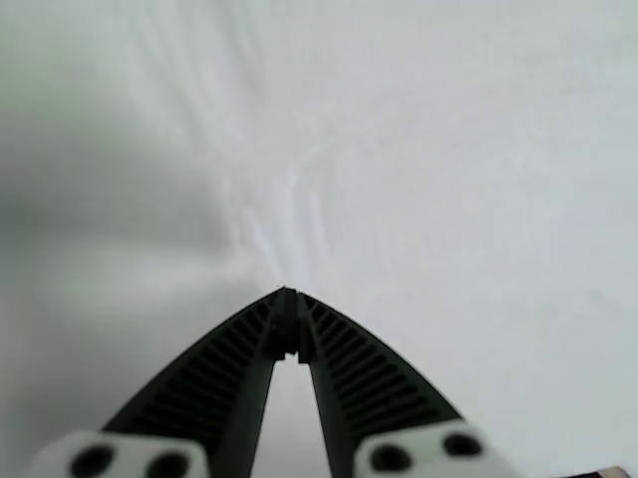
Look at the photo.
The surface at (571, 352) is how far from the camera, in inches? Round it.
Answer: I'd say 7 in.
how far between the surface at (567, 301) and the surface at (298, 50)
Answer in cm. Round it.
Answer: Estimated: 13 cm.
